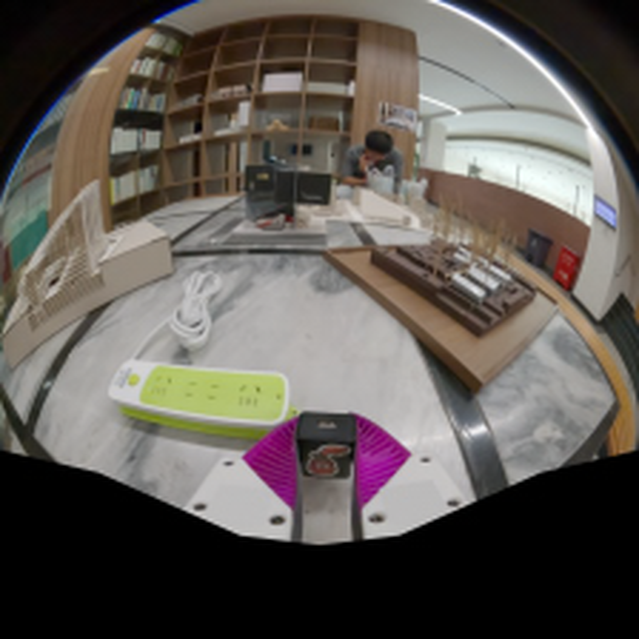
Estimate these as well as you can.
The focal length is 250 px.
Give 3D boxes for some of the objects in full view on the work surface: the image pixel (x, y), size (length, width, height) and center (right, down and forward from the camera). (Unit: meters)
- green white power strip: [209, 400], [0.200, 0.059, 0.031], [-0.126, 0.080, 0.210] m

